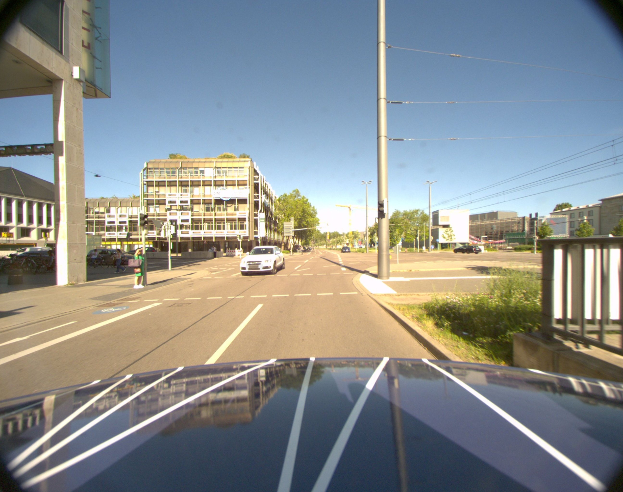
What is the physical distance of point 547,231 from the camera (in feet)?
141

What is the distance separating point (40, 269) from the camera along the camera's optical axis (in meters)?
14.7

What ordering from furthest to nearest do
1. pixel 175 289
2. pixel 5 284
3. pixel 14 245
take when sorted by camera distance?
pixel 14 245 > pixel 5 284 > pixel 175 289

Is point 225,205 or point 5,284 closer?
point 5,284

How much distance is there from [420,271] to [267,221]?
4905cm

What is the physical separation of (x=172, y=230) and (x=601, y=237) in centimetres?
12951

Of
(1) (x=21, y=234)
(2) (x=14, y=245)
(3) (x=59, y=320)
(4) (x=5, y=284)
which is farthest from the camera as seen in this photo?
(1) (x=21, y=234)

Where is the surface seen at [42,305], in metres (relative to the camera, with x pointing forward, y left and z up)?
(6.84, 8.46, -1.79)

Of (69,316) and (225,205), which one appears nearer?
(69,316)

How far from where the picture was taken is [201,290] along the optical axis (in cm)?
920

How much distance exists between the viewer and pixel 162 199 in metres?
47.9

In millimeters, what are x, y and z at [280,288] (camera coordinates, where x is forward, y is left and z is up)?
(8677, 1294, -1580)

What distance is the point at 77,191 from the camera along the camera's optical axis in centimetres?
1029

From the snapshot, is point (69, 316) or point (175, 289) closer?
point (69, 316)

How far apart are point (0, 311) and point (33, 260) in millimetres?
14021

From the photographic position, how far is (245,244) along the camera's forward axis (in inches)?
2597

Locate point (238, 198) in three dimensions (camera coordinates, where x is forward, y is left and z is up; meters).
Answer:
(47.17, 16.03, 10.71)

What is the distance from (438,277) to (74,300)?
14.0m

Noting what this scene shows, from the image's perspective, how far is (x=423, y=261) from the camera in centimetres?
1973

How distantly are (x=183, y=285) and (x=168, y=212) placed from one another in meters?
45.0

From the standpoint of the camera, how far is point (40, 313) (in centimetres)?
614

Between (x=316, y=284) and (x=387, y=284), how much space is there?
284 cm

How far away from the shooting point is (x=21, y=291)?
909 centimetres
